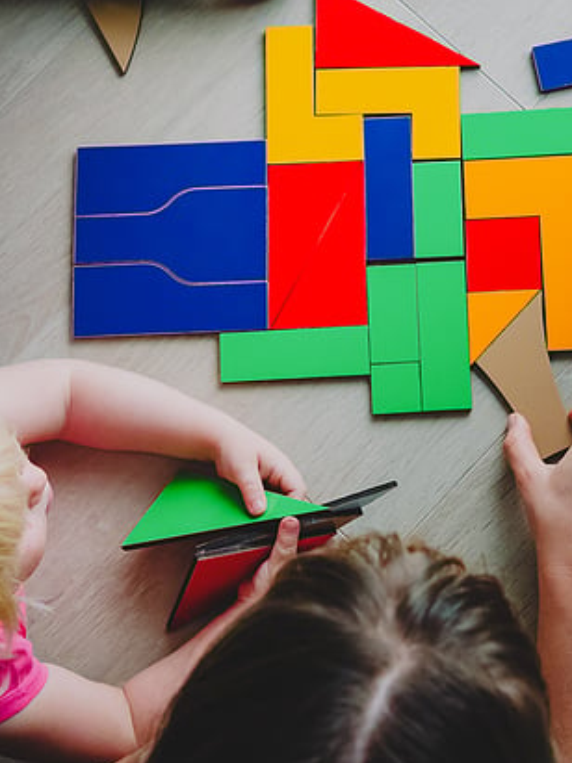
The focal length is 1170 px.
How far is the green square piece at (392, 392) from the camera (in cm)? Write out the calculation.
Opposite edges: (395, 363), (395, 416)
Real span ≈ 4.5 cm
Apparent span = 416 - 363 = 53 px
Distance from the camera = focal length × real span / apparent span = 1170 × 4.5 / 53 = 99.3 cm
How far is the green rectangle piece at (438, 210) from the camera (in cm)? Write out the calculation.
Opposite edges: (435, 161), (439, 260)
Real span ≈ 8.7 cm
Apparent span = √((439 - 435)² + (260 - 161)²) = 99 px
Distance from the camera = focal length × real span / apparent span = 1170 × 8.7 / 99 = 102.8 cm
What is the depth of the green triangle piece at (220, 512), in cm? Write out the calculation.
Opposite edges: (121, 545), (320, 505)
Real span ≈ 16.8 cm
Apparent span = √((320 - 121)² + (545 - 505)²) = 203 px
Distance from the camera = focal length × real span / apparent span = 1170 × 16.8 / 203 = 96.8 cm
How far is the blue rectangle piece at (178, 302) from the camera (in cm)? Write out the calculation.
Opposite edges: (71, 302), (266, 296)
Real span ≈ 17.0 cm
Apparent span = √((266 - 71)² + (302 - 296)²) = 195 px
Distance from the camera = focal length × real span / apparent span = 1170 × 17.0 / 195 = 102.0 cm
